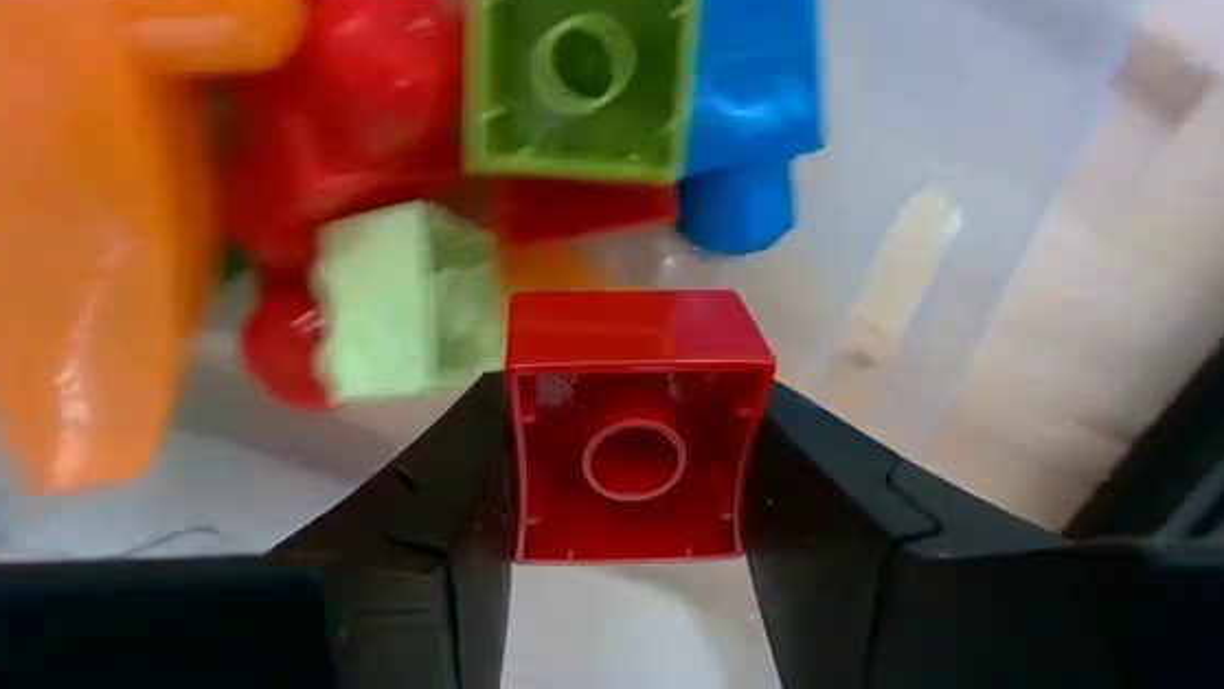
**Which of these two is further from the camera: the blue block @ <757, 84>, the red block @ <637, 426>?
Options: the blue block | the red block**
the blue block

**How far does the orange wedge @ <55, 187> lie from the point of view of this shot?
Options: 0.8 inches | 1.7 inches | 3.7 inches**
3.7 inches

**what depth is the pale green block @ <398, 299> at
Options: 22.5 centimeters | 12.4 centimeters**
12.4 centimeters

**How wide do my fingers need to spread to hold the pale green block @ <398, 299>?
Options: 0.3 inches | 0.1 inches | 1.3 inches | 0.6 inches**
1.3 inches

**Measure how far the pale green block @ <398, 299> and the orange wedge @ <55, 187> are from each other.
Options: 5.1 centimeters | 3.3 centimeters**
5.1 centimeters

